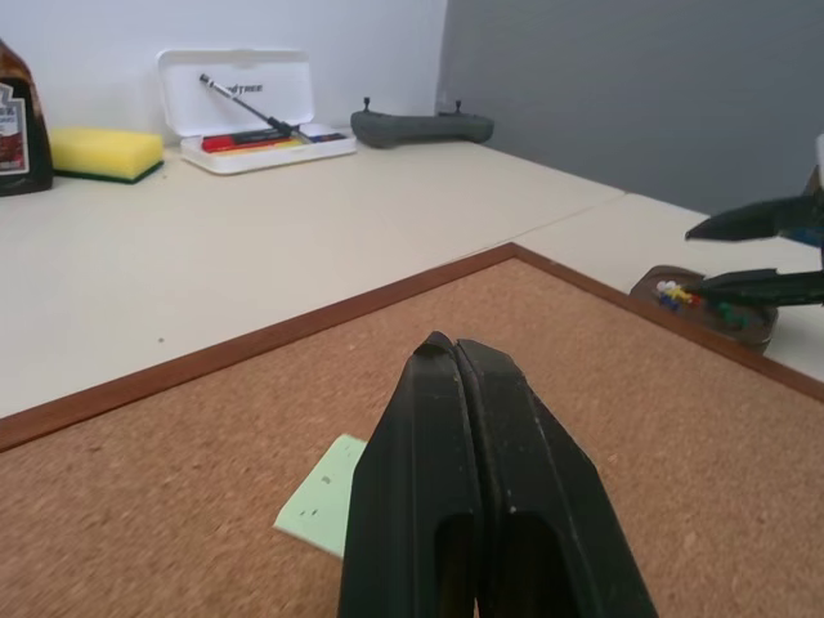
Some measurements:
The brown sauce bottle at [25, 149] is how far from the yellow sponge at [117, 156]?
7.1cm

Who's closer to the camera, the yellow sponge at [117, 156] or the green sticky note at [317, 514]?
the green sticky note

